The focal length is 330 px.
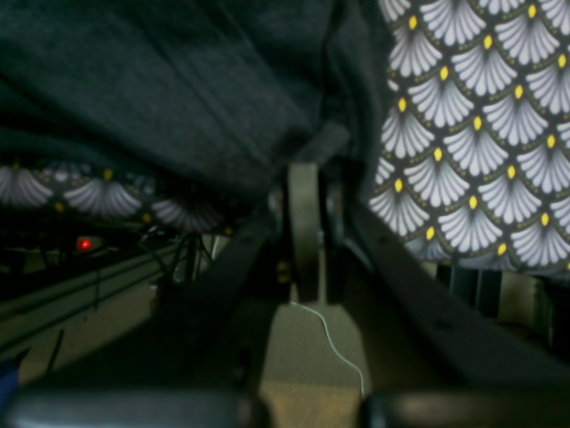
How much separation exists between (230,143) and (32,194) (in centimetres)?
9.8

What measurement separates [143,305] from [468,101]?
37.51 inches

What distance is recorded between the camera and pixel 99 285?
1.575 ft

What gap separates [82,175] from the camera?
0.512ft

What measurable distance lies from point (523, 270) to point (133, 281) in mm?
577

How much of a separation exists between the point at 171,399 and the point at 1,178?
0.555 ft

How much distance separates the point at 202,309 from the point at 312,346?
92.6 cm

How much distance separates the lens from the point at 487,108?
0.15 metres

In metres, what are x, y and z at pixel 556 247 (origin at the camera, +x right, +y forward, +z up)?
(0.139, 0.153, -0.017)

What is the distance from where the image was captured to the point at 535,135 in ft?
0.50

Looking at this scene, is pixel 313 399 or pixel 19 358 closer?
pixel 19 358

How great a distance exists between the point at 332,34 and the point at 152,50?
2.72 inches

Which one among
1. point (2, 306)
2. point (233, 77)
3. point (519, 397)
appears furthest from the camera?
point (2, 306)

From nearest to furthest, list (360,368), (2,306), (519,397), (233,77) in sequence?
(519,397) → (233,77) → (2,306) → (360,368)

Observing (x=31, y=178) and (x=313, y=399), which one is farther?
(x=313, y=399)

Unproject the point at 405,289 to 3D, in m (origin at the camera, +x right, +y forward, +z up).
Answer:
(0.025, 0.064, -0.015)

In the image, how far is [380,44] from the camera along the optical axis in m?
0.14

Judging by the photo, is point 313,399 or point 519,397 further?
point 313,399

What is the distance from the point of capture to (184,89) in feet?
0.43

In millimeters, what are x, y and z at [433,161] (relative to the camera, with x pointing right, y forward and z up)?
(74, 155, 26)

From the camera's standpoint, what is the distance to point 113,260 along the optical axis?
0.53 meters

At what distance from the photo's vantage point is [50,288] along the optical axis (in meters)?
0.39

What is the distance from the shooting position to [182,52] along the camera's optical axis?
5.08 inches
